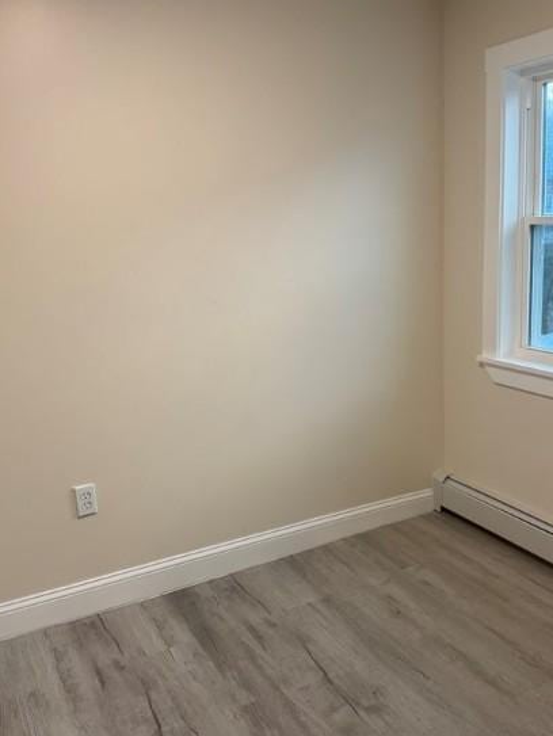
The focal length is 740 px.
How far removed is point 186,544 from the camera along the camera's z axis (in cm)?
295

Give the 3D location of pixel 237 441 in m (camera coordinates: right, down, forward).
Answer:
(-0.16, 0.30, 3.00)

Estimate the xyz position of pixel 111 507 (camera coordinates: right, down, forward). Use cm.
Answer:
(-62, 53, 279)

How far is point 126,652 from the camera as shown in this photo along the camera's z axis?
2519mm

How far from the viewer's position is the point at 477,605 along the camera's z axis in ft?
8.79

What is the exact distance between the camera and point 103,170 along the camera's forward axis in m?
2.60

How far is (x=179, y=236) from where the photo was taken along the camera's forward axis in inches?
108

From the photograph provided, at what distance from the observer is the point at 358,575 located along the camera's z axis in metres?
2.95

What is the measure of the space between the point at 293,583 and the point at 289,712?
0.76 meters

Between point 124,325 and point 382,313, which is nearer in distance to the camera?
point 124,325

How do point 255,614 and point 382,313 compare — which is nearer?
point 255,614

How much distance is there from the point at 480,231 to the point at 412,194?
336 mm

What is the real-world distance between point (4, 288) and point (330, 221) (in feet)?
4.22

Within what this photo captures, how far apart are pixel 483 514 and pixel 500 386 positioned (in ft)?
1.90

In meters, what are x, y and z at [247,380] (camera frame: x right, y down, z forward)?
(-0.12, 0.05, 2.97)

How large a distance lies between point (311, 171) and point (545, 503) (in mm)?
1632

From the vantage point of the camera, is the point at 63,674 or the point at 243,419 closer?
the point at 63,674

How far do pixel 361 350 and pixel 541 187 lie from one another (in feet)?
3.18

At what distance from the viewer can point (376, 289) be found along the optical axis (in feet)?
10.5

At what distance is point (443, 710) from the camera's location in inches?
84.3

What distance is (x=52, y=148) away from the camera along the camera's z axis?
2509 millimetres
